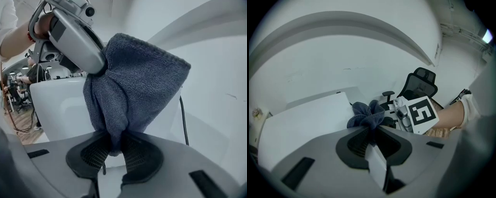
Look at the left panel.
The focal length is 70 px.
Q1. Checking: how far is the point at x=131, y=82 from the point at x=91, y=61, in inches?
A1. 1.8 inches.

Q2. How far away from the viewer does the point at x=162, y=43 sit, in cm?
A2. 68.6 centimeters.

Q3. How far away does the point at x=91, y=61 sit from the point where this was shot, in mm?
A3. 58 millimeters.

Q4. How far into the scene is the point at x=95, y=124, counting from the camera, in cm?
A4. 9.5 centimeters.

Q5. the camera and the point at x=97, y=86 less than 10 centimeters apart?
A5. Yes.

